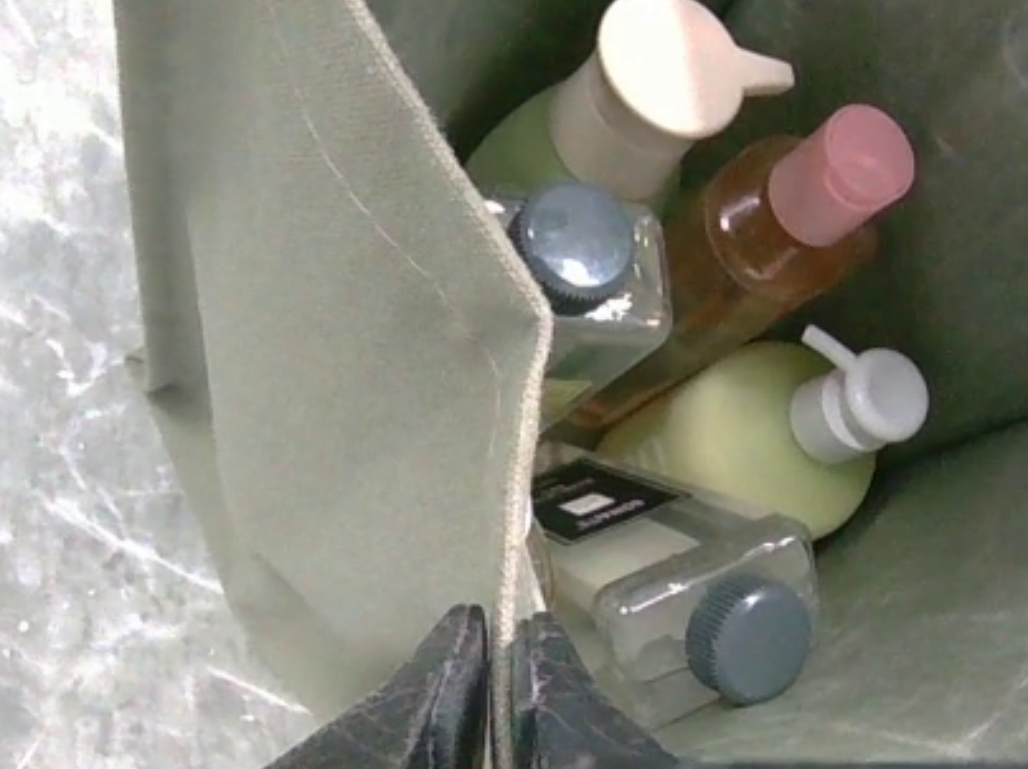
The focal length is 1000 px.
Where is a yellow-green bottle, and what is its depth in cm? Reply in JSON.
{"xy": [663, 82], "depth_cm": 28.6}
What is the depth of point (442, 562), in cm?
18.0
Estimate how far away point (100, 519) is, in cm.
38.6
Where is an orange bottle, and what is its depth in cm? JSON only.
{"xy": [777, 232], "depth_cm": 30.4}
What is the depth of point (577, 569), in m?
0.301
